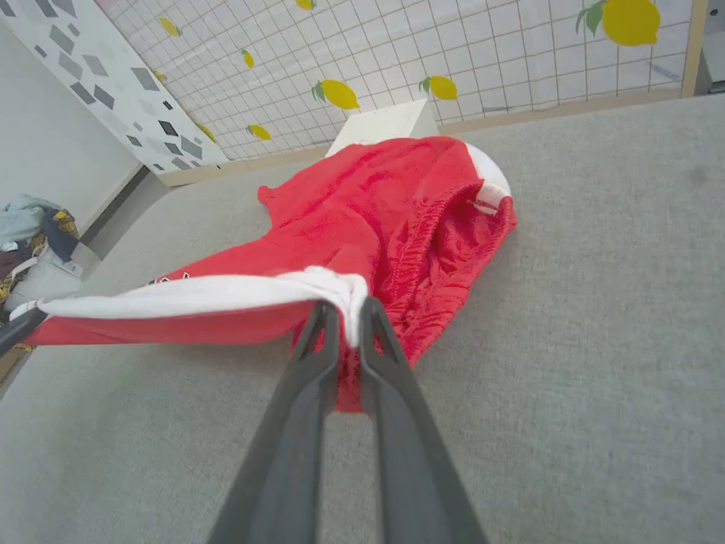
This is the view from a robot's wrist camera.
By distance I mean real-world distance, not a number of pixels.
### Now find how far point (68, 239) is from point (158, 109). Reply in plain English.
~581 millimeters

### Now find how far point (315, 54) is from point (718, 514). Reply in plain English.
~945 millimeters

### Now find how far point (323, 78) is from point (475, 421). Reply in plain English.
~895 millimeters

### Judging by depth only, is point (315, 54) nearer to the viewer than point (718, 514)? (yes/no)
no

